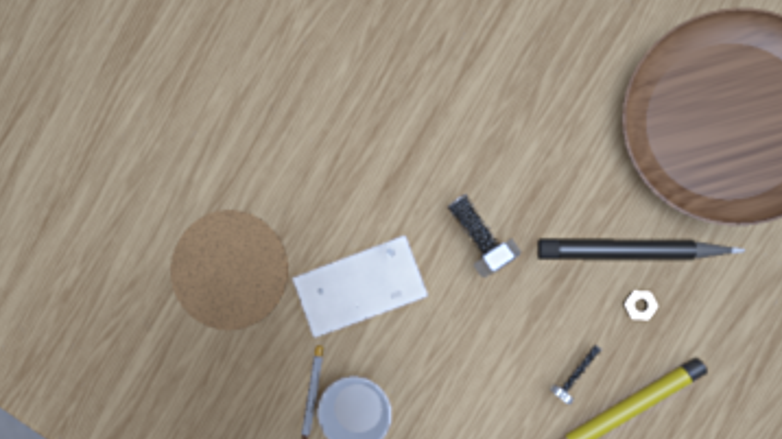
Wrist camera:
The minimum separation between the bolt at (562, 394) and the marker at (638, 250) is 6.4 cm.
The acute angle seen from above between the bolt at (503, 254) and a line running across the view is 56 deg.
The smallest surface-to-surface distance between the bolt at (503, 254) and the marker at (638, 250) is 1.4 cm.
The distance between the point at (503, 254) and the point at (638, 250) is 10.2 cm.
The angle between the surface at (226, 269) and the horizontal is 0 deg.
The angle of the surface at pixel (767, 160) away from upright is 90 deg.
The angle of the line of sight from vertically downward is 7 deg.
